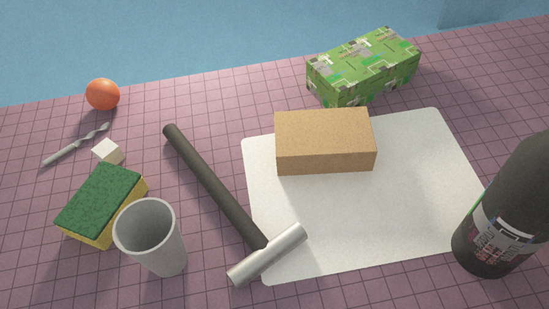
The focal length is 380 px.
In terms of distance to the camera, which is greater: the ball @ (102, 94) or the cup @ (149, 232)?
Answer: ball
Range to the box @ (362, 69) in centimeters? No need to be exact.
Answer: 61
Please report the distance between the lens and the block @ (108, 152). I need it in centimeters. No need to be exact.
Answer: 58
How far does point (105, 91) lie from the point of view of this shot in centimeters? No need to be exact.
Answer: 64
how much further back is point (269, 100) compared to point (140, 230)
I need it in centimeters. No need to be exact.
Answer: 20
